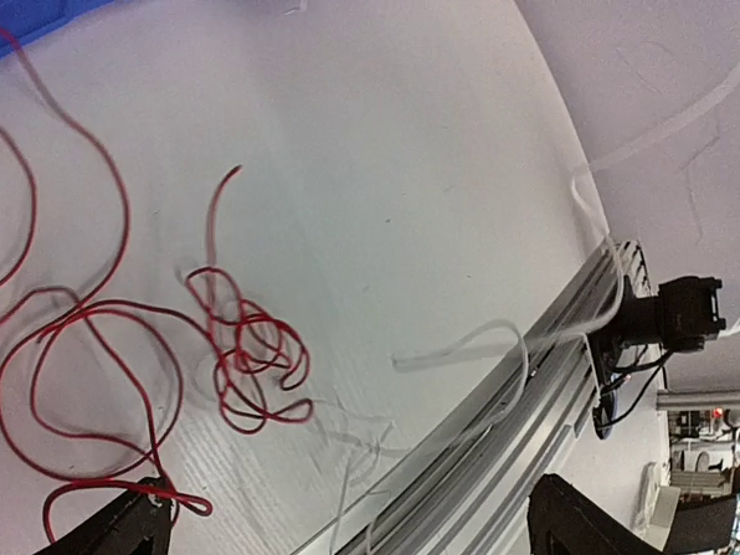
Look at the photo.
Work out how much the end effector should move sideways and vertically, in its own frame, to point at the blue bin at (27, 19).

Move 13.7 centimeters left and 14.2 centimeters up.

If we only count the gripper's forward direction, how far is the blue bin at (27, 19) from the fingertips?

I'd say 9.3 centimeters.

